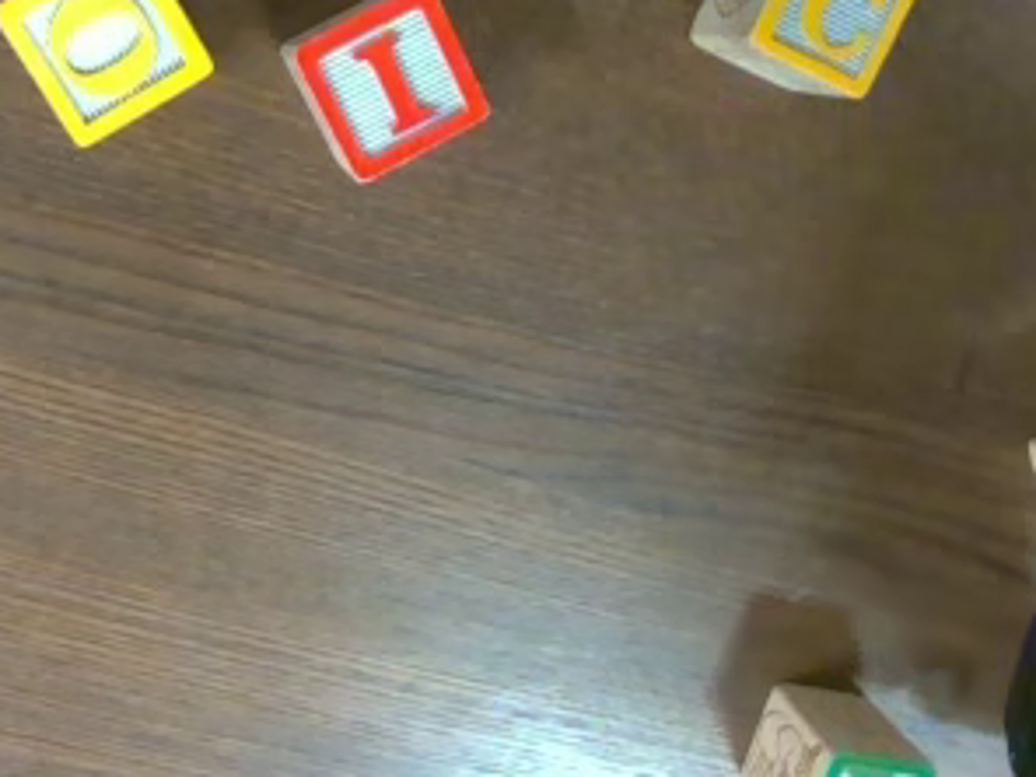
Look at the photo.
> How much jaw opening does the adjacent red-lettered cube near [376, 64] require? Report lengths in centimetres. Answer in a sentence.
A grasp on the adjacent red-lettered cube near [376, 64] requires a jaw opening of about 3.1 centimetres.
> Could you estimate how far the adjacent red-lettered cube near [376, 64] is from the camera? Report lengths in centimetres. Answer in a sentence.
Judging by eye, the adjacent red-lettered cube near [376, 64] is 21.9 centimetres from the camera.
